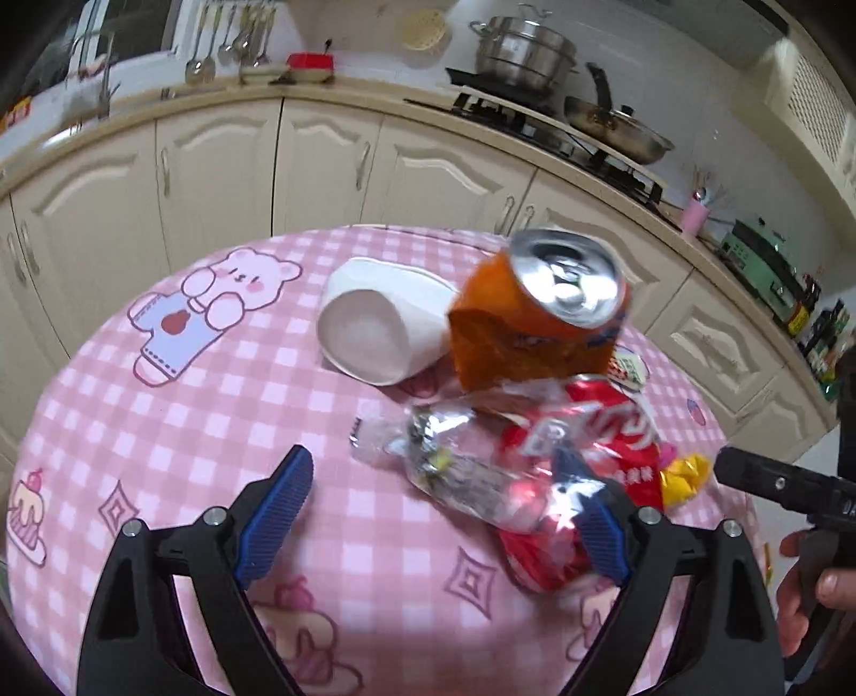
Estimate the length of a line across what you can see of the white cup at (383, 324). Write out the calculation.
Actual size ≈ 6.2 cm
Endpoints: (319, 311), (447, 337)
Size in pixels = √((447 − 319)² + (337 − 311)²) = 131 px
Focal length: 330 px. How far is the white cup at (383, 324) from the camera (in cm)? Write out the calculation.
Distance = focal length × actual size ÷ size in pixels = 330 × 6.2 ÷ 131 = 15.6 cm
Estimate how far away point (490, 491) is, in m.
0.114
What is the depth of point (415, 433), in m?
0.135
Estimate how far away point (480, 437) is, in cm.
13.1
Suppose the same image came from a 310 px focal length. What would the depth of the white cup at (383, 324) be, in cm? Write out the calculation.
Distance = focal length × actual size ÷ size in pixels = 310 × 6.2 ÷ 131 = 14.7 cm
